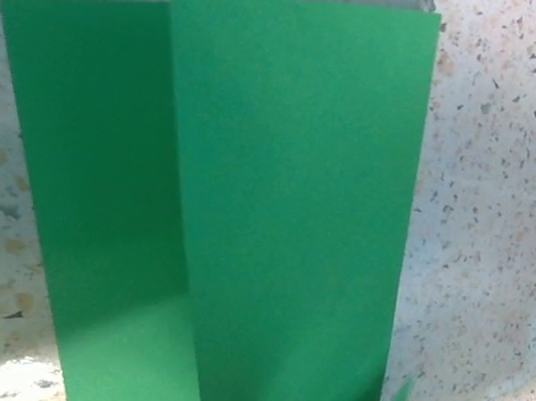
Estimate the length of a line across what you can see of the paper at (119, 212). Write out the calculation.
Real size: about 2.8 cm
Opposite edges: (38, 223), (179, 205)
Apparent size = sqrt((179 - 38)^2 + (223 - 205)^2) = 142 px
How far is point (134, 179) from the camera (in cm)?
10.1
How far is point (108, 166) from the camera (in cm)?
9.7
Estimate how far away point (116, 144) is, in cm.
9.6
